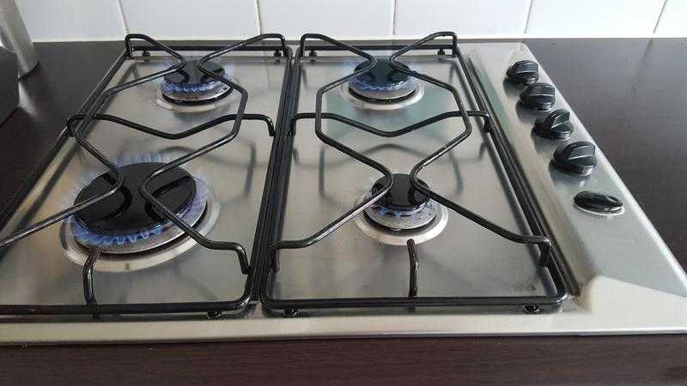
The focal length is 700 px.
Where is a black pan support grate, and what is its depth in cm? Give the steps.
Pixel: (415, 181)
Opposite edges: (309, 34), (484, 304)
Size in pixels = sqrt((484 - 309)^2 + (304 - 34)^2) = 322 px
True size: about 27.5 cm
Distance = focal length * true size / size in pixels = 700 * 27.5 / 322 = 59.8 cm
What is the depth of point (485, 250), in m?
0.639
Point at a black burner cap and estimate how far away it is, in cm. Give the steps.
Pixel: (132, 202)
Opposite edges: (75, 217), (195, 182)
Size in pixels = sqrt((195 - 75)^2 + (217 - 182)^2) = 125 px
True size: about 11.4 cm
Distance = focal length * true size / size in pixels = 700 * 11.4 / 125 = 63.8 cm
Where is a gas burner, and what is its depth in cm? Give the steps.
Pixel: (136, 219)
Opposite edges: (63, 243), (210, 195)
Size in pixels = sqrt((210 - 63)^2 + (243 - 195)^2) = 155 px
True size: about 13.9 cm
Distance = focal length * true size / size in pixels = 700 * 13.9 / 155 = 62.8 cm
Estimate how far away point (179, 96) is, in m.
0.848
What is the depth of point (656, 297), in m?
0.579
